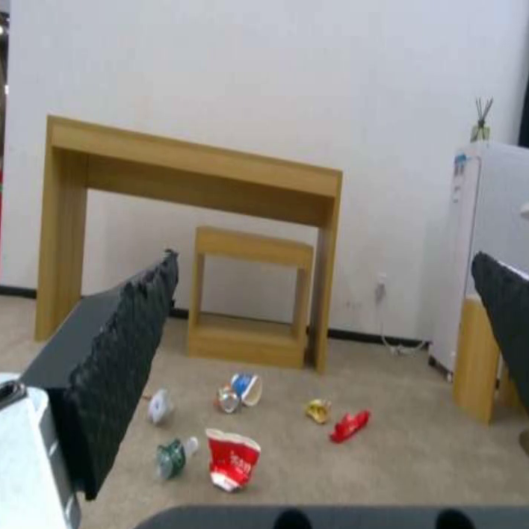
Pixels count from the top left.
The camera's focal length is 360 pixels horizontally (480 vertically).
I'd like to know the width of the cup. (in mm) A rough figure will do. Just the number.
126

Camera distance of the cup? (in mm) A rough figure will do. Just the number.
946

